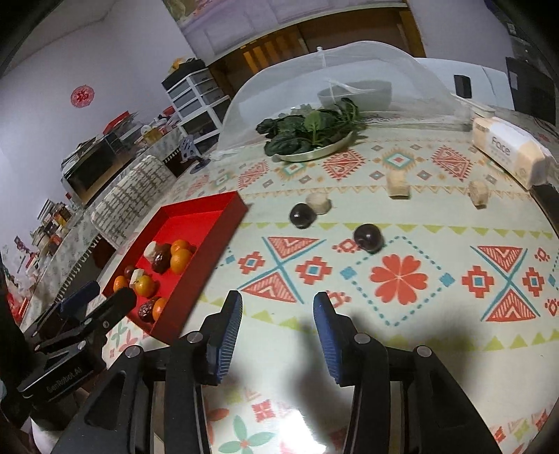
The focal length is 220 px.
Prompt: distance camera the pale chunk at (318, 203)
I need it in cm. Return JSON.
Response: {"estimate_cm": 25.1}

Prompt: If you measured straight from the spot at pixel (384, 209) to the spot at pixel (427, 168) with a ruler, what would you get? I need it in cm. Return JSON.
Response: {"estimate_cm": 11.4}

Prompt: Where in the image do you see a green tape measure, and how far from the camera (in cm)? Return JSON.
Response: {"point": null, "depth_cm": null}

